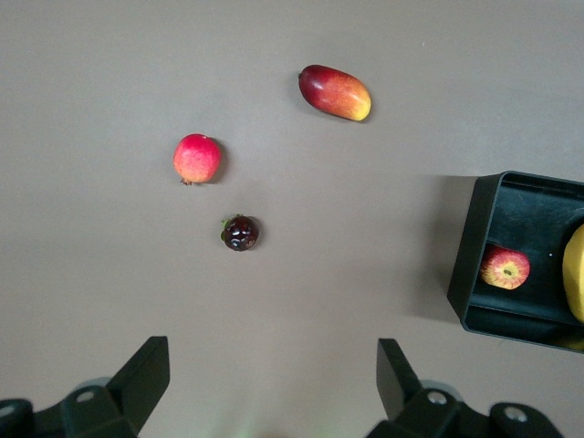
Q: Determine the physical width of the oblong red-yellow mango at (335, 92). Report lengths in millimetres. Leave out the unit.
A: 64
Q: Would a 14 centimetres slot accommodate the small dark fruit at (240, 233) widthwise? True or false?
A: True.
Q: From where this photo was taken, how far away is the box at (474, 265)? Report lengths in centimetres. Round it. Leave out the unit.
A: 52
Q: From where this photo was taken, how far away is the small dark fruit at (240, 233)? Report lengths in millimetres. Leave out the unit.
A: 589
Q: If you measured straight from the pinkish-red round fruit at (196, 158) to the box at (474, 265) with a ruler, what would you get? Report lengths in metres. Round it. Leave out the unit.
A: 0.45
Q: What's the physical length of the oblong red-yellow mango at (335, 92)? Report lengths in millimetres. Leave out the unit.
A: 119
